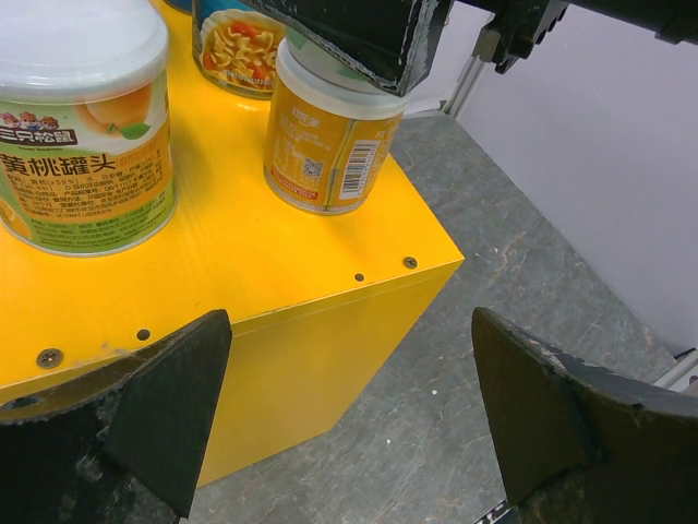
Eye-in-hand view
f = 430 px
the straddled can seen at [322, 143] camera depth = 20.2cm
pixel [459, 50] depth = 91.6cm
pixel [76, 478] camera depth = 6.8cm
depth of pixel [577, 214] = 87.4cm
Euclidean the straddled can seen at [322, 143]–pixel [616, 277] = 83.6cm
the peach can seen at [82, 121] depth value = 13.6cm
